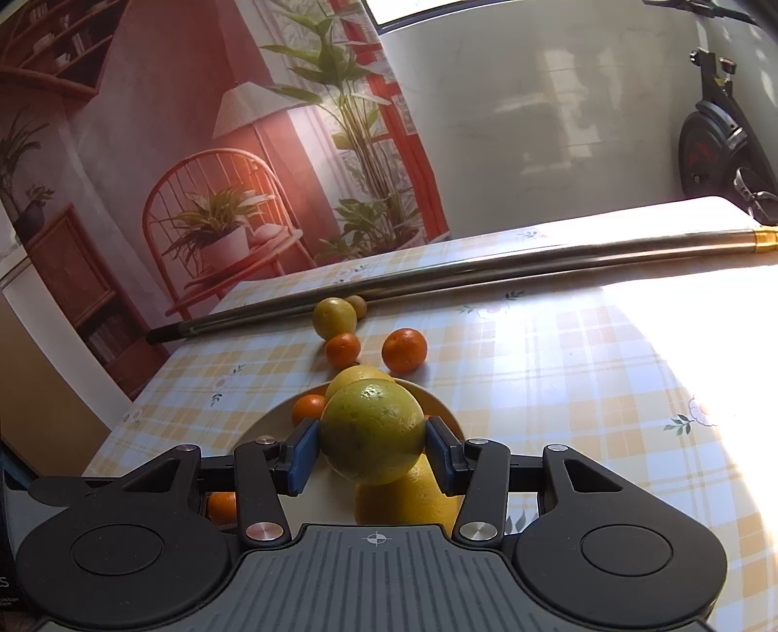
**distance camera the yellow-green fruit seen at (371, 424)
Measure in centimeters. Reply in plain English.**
The distance between the lens and the yellow-green fruit seen at (371, 424) is 12.5 cm.

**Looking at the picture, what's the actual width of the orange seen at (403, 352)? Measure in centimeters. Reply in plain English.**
The real width of the orange seen at (403, 352) is roughly 3.8 cm.

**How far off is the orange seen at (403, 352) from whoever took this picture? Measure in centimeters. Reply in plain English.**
Measured from the camera, the orange seen at (403, 352) is 29.4 cm away.

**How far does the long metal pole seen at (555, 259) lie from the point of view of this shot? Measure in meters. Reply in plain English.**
Seen from the camera, the long metal pole seen at (555, 259) lies at a depth of 0.327 m.

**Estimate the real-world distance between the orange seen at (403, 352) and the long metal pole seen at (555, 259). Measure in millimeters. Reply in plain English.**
A string stretched from the orange seen at (403, 352) to the long metal pole seen at (555, 259) would measure 185 mm.

